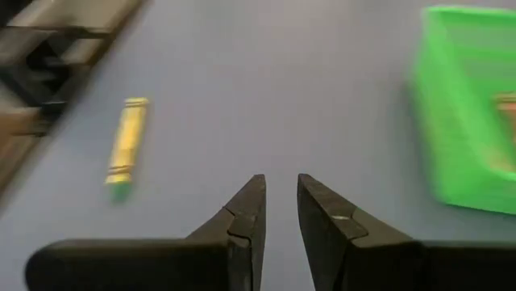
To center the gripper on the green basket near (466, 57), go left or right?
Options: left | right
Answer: right
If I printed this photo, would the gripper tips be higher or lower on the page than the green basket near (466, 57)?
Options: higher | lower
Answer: lower
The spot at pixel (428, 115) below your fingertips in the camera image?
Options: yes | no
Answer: no
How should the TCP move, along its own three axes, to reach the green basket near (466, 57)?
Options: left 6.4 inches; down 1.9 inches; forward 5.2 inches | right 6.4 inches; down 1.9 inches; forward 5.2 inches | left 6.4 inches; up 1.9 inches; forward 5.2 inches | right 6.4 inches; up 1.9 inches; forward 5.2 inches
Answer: right 6.4 inches; up 1.9 inches; forward 5.2 inches
